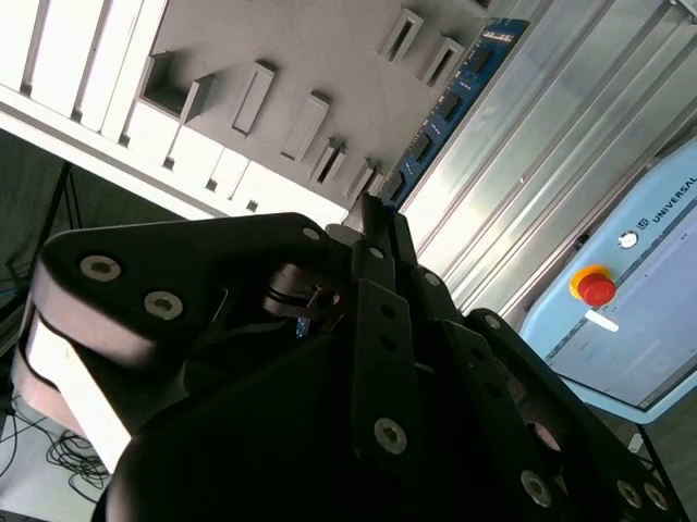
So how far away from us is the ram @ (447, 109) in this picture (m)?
0.151 m.
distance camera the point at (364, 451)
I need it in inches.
2.4 in.
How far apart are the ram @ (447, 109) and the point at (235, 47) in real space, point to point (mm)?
233 mm.
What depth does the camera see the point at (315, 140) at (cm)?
35.5 cm.
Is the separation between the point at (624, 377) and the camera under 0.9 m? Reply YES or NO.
YES.
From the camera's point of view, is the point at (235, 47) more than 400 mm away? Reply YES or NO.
NO.
